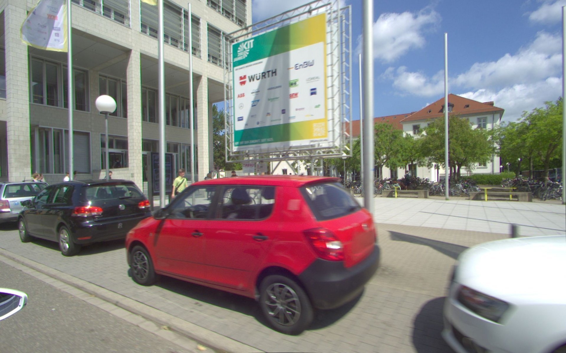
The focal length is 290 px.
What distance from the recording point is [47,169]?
19.8 metres

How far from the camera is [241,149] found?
323 inches

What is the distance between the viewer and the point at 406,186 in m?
24.8

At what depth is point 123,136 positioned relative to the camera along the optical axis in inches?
892

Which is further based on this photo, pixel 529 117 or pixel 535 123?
pixel 529 117

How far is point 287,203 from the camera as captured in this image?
2.88 metres

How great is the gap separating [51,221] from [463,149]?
23405 mm

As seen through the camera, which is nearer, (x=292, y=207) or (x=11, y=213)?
(x=292, y=207)

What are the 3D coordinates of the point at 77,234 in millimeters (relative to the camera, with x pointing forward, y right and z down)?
(5572, -3953, 979)

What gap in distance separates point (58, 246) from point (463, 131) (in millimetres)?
28316

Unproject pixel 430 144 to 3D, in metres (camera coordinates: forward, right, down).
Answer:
(21.80, 11.10, -2.70)

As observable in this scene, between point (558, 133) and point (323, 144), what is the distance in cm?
1823

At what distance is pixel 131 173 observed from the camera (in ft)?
58.5

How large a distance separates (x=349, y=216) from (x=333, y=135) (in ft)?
12.8

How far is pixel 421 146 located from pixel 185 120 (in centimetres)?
2111

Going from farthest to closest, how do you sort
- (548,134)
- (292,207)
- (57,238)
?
1. (548,134)
2. (57,238)
3. (292,207)

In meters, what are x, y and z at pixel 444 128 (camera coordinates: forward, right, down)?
(22.02, 12.27, -3.93)

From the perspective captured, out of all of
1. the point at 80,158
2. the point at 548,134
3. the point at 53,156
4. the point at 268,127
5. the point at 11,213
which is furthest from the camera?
the point at 80,158

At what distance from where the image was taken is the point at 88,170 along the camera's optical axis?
20612mm

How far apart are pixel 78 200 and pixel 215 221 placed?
13.0 ft

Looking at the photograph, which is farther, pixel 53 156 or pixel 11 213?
pixel 53 156

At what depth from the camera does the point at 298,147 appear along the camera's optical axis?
7934 mm

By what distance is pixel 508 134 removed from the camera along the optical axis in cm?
2121
